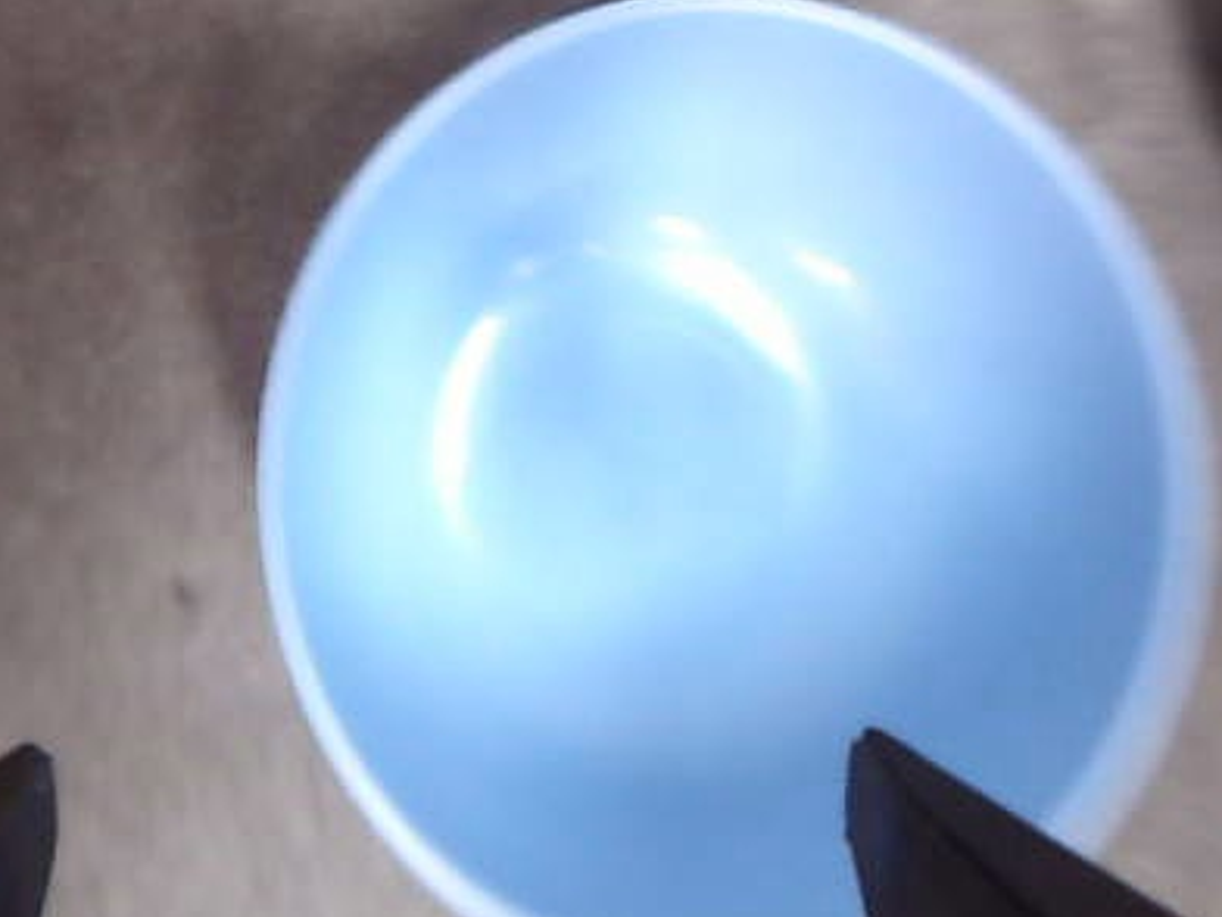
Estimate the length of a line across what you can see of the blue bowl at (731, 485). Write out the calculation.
Actual span ~ 13.8 cm
Opposite edges: (334, 763), (1129, 225)
Span in pixels = sqrt((1129 - 334)**2 + (763 - 225)**2) = 960 px
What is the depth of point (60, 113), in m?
0.234
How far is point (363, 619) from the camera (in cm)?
21.2
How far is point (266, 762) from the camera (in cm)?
23.6
